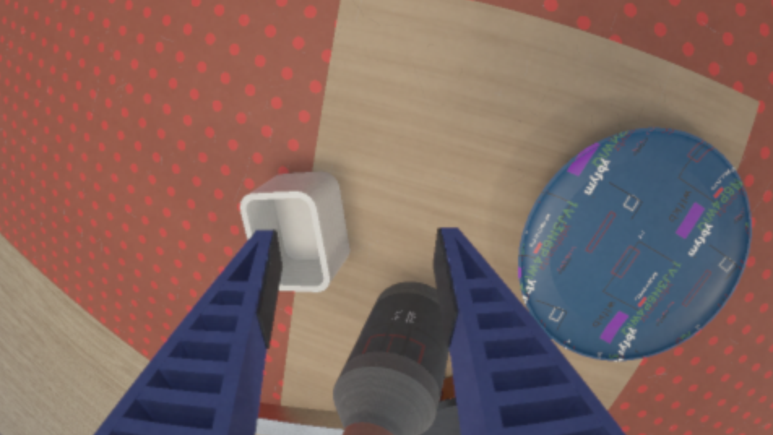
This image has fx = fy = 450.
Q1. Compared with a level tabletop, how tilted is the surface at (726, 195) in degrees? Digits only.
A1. 23

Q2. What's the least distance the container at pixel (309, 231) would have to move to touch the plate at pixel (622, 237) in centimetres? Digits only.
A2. 11.5

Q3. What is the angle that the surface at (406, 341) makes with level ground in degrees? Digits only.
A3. 90

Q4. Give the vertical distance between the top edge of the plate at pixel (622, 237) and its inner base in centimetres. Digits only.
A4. 1.1

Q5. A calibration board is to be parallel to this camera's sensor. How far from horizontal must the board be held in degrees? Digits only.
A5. 26

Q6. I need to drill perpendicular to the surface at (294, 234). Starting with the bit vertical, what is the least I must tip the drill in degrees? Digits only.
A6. 0

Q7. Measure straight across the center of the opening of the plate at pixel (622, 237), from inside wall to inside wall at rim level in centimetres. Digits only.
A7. 16.0

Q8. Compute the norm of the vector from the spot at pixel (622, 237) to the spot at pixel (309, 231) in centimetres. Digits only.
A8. 21.1

